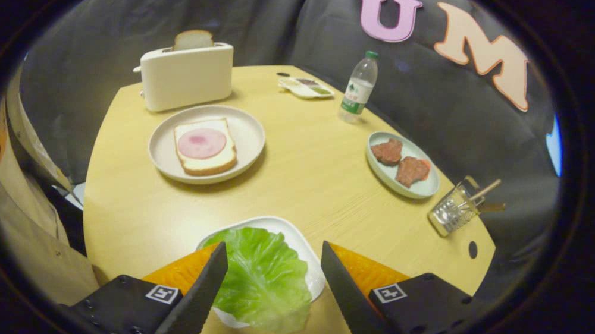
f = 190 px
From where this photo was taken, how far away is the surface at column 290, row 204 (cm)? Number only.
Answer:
28.4
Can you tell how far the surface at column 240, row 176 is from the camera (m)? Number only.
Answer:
0.297
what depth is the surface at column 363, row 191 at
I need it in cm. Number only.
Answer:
33.1
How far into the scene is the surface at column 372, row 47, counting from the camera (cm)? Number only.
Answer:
56.5
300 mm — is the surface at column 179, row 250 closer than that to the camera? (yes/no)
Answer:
yes
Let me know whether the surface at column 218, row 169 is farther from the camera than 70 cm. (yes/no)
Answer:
no
